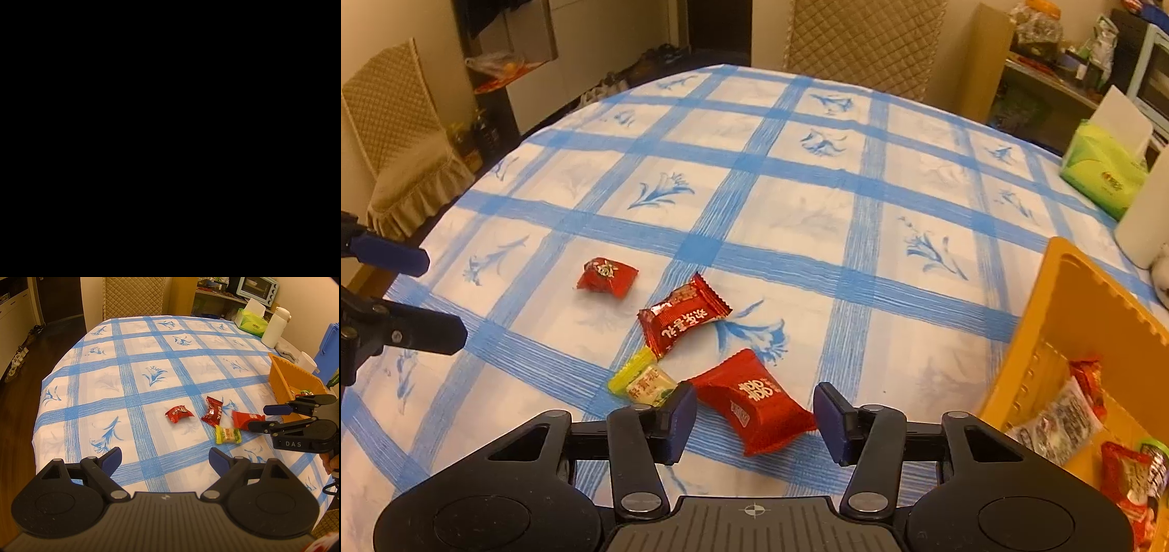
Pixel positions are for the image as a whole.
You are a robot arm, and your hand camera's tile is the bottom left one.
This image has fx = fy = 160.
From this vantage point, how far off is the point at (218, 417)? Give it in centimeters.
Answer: 25.8
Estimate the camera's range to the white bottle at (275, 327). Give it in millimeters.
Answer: 442
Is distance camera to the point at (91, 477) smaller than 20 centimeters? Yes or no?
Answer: yes
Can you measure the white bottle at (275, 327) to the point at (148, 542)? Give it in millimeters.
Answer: 700
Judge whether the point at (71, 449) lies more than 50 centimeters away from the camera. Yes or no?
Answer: no
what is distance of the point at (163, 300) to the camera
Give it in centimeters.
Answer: 112.3
